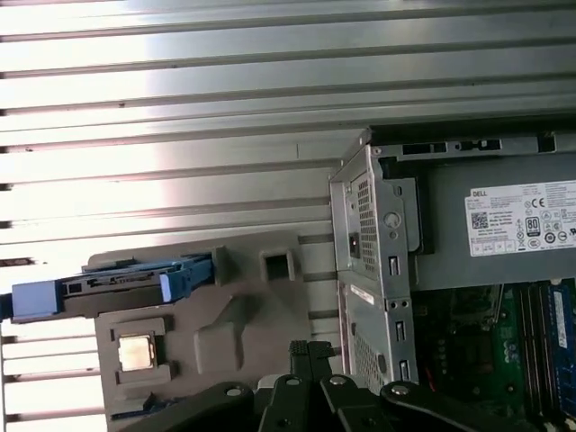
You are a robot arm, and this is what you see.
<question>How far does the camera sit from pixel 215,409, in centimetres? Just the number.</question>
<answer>9.8</answer>
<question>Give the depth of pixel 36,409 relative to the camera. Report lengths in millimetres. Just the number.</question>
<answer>366</answer>
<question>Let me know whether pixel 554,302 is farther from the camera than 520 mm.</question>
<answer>No.</answer>
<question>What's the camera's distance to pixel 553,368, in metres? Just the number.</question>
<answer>0.357</answer>
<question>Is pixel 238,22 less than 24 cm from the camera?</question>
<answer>No.</answer>
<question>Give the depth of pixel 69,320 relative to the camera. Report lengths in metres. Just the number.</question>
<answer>0.370</answer>
